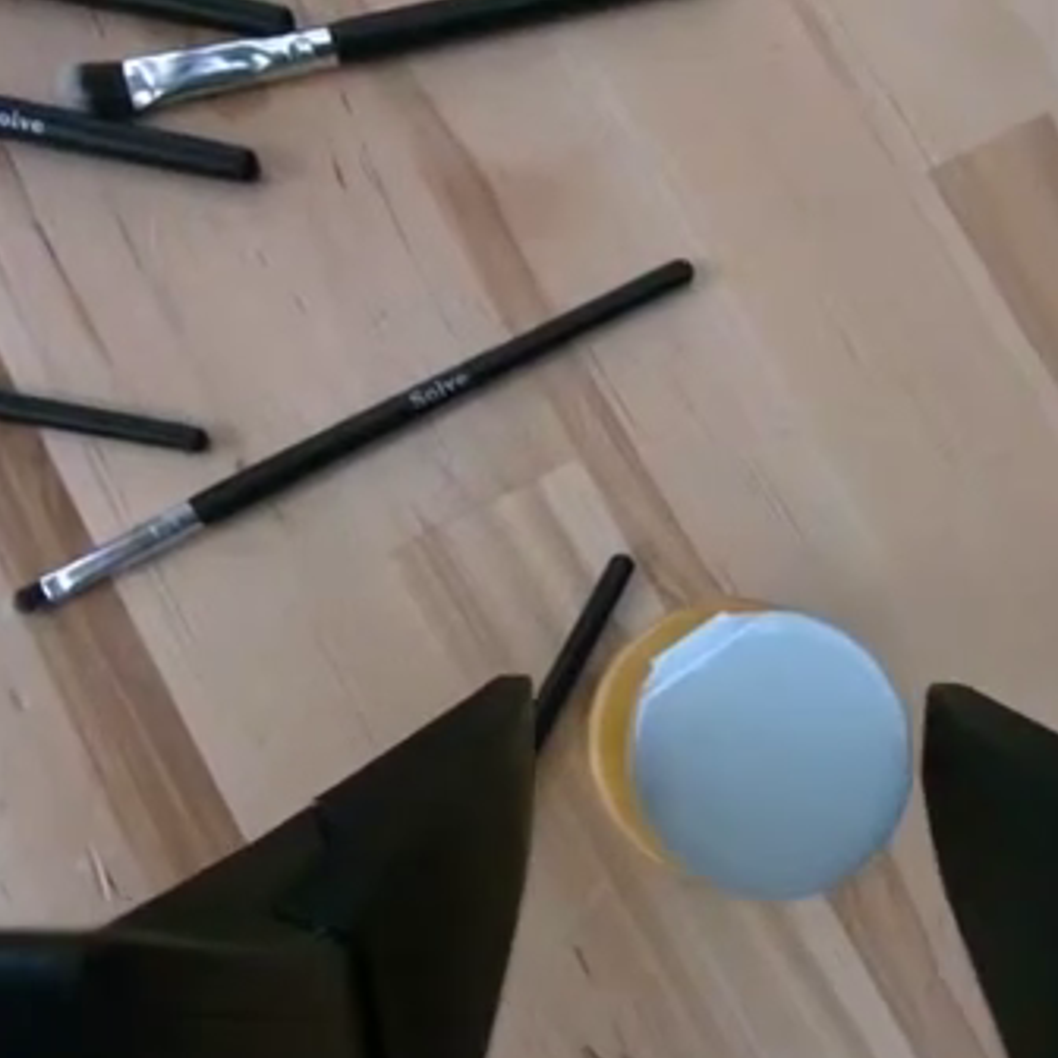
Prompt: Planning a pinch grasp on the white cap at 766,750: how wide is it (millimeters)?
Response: 26 mm

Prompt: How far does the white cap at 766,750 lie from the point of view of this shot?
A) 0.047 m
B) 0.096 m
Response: B

